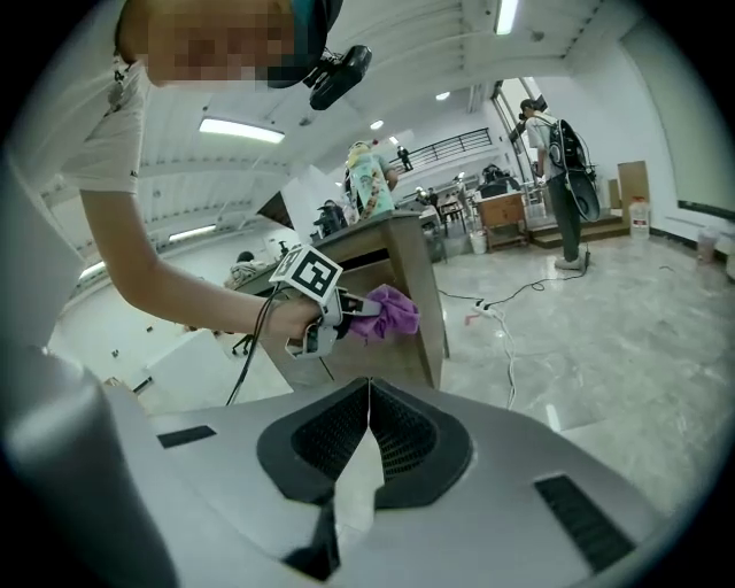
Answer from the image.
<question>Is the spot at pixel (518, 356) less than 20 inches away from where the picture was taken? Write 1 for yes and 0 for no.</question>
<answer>0</answer>
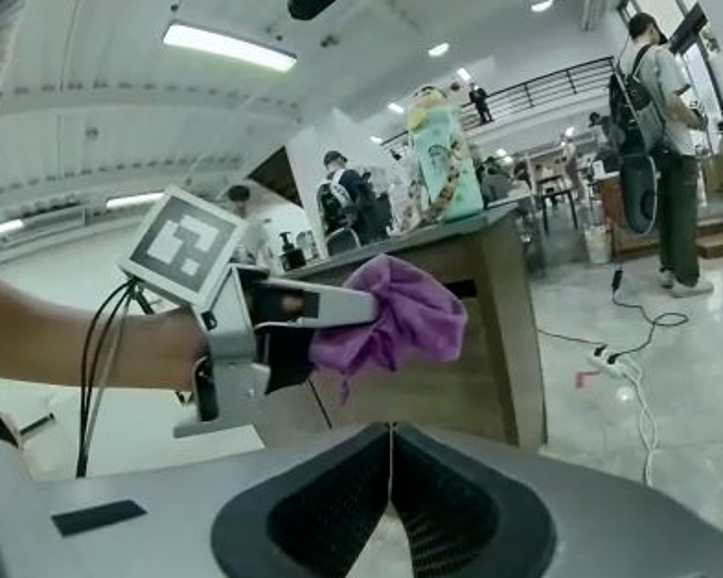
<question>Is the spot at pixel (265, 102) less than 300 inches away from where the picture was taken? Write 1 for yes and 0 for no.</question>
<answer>1</answer>
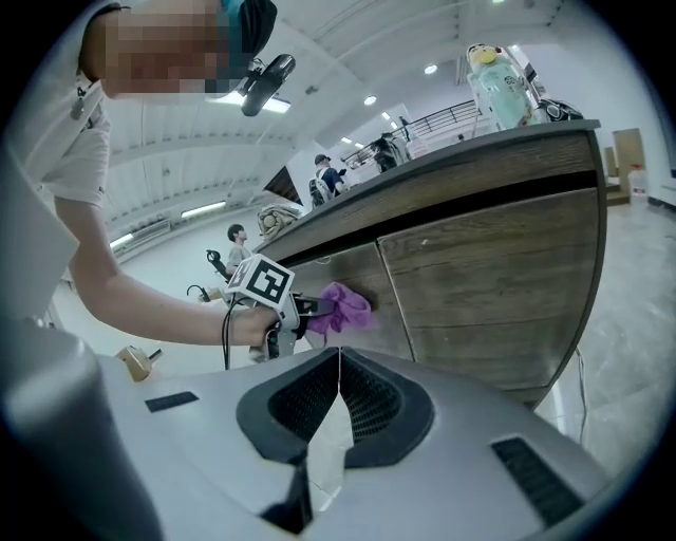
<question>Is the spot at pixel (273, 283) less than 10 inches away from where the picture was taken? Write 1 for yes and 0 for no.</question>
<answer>1</answer>
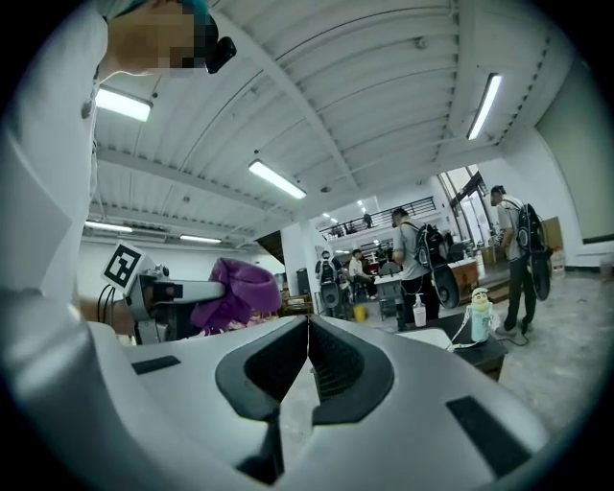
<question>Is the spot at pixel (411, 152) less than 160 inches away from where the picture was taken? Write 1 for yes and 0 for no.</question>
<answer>1</answer>
